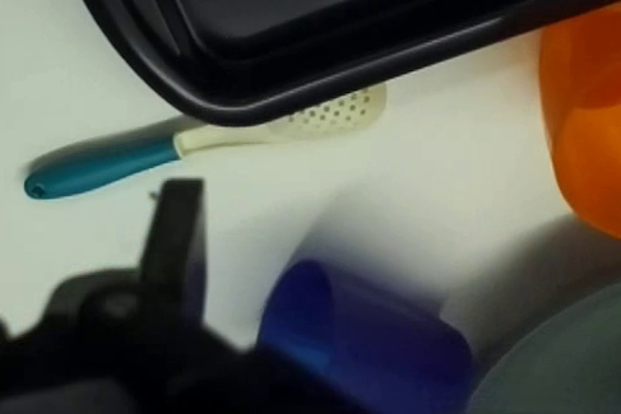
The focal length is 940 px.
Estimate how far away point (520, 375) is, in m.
0.461
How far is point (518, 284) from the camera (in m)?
0.445
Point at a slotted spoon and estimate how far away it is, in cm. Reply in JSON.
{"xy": [351, 112], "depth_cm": 39.0}
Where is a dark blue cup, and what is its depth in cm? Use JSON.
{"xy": [346, 326], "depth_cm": 38.6}
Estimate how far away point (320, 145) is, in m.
0.411
